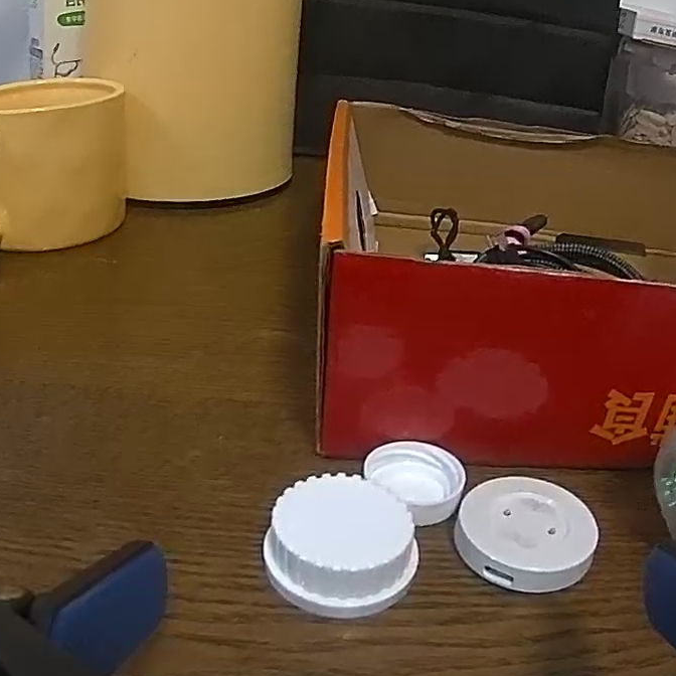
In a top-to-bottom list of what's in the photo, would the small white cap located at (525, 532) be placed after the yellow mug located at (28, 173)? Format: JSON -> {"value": "yes"}
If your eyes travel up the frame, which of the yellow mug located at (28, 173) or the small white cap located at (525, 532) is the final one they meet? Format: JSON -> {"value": "the yellow mug"}
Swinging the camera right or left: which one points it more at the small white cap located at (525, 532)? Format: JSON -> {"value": "right"}
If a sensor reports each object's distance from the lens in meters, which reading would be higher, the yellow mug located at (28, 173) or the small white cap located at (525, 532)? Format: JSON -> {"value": "the yellow mug"}
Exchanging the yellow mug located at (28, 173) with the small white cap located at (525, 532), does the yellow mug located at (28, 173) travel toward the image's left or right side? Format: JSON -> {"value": "right"}
